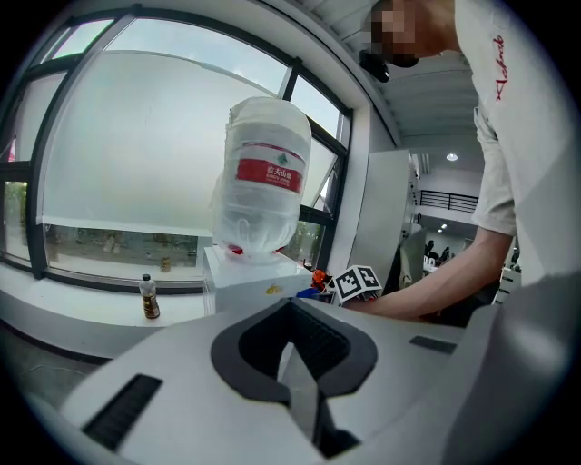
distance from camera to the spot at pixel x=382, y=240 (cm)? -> 109.7
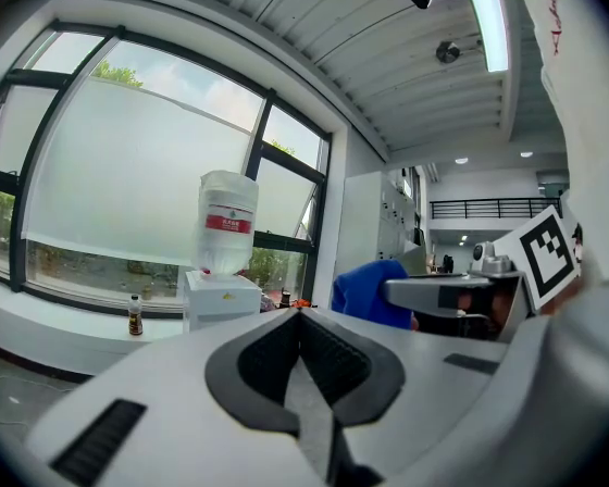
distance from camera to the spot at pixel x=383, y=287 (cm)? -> 16.1
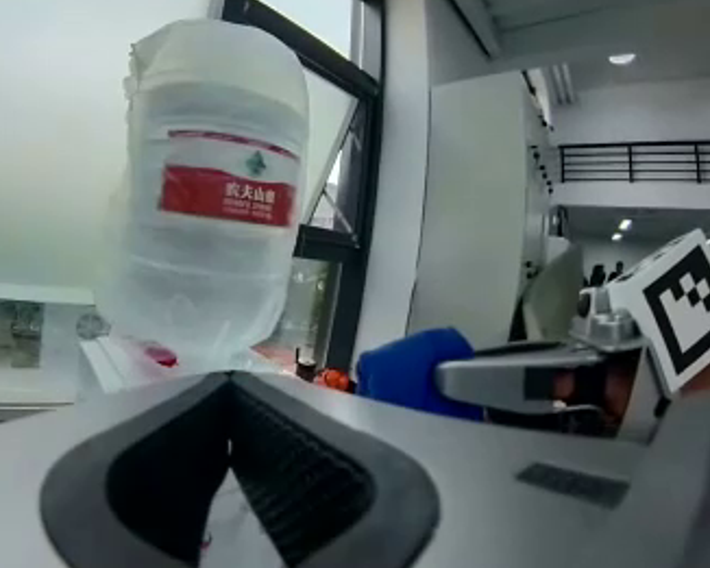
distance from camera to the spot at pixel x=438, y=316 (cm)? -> 145.1
